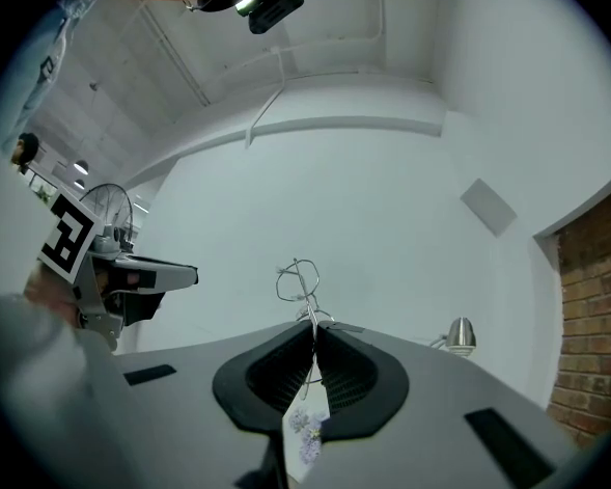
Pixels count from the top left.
[INFO] distance from camera to the spot at (456,196): 48.4 centimeters
[INFO] more distant: the spot at (429,231) or the spot at (422,340): the spot at (429,231)
[INFO] nearer item, the spot at (177,297) vs the spot at (401,297): the spot at (401,297)
[INFO] the spot at (275,170) observed depth: 77.3 centimeters
